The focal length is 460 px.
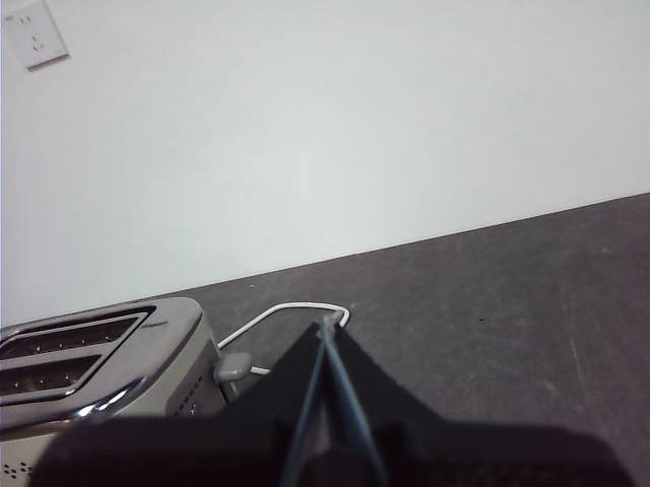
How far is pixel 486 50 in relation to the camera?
69.1 cm

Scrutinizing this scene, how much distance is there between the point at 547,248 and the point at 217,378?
52.3 centimetres

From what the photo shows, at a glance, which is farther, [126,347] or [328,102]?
[328,102]

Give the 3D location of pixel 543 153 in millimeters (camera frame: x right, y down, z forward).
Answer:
(341, -144, 745)

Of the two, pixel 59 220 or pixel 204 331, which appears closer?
pixel 204 331

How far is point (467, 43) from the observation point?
68.9cm

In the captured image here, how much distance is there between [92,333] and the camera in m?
0.386

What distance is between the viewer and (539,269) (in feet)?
2.065

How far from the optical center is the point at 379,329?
0.602 m

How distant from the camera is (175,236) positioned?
870mm

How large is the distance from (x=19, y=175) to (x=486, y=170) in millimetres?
836

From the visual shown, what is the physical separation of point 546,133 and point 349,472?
75.8cm

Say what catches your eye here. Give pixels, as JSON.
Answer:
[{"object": "white cord", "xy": [296, 304]}]

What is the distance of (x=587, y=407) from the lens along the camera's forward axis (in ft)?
1.315

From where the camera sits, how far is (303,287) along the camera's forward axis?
0.779m

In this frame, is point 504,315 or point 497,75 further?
point 497,75

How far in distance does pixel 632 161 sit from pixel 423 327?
1.511ft

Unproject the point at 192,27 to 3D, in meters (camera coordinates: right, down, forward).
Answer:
(-0.219, -0.335, 0.717)
